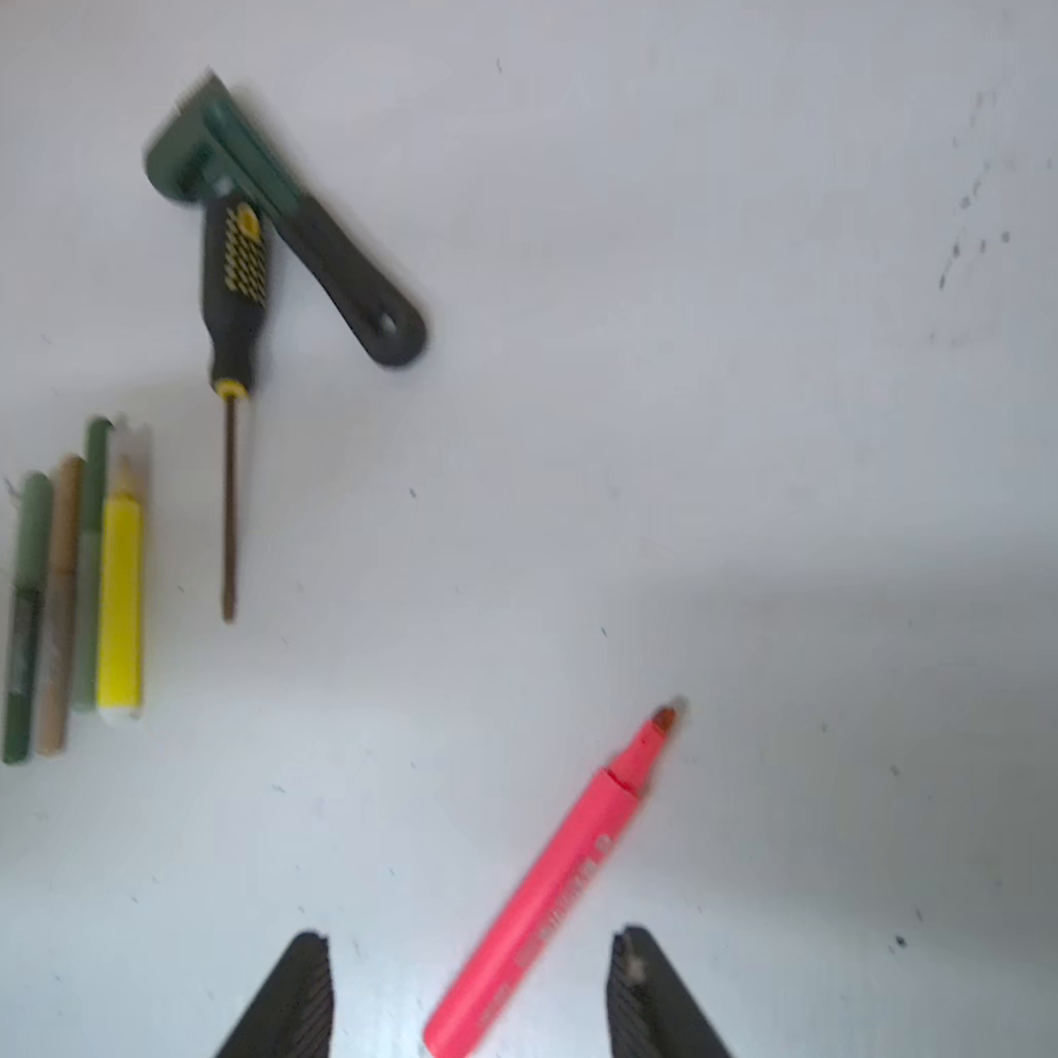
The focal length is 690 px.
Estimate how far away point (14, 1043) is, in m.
0.282
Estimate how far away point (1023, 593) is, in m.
0.183
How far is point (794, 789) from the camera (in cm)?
19.3
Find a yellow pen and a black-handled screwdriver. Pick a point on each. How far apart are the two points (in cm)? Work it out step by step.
Yellow pen: pixel (118, 672), depth ≈ 29.5 cm
Black-handled screwdriver: pixel (234, 230), depth ≈ 31.6 cm
Gap in the image plane ≈ 19.1 cm
Depth gap = 31.6 − 29.5 = 2.1 cm
Total distance = √(gap in the image plane² + depth gap²) = √(19.1² + 2.1²) = 19.2 cm
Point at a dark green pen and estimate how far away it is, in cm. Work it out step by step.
Position in the image: (36, 496)
Edges: (12, 764), (39, 472)
Apparent size = √((39 − 12)² + (764 − 472)²) = 293 px
Actual size ≈ 13.7 cm
Distance = focal length × actual size / apparent size = 690 × 13.7 / 293 = 32.3 cm
